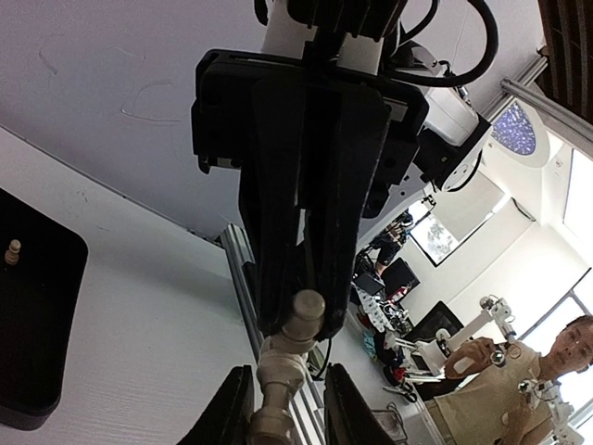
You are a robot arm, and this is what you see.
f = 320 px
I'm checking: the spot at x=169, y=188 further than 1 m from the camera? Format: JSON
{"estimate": false}

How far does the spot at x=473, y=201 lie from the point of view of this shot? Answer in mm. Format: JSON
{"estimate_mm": 4439}

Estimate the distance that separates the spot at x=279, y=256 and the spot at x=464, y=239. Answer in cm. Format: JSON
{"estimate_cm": 505.6}

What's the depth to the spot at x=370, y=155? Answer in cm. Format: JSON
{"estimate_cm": 9.8}

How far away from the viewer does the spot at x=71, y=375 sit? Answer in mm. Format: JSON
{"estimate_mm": 215}

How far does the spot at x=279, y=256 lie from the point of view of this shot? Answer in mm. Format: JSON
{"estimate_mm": 85}

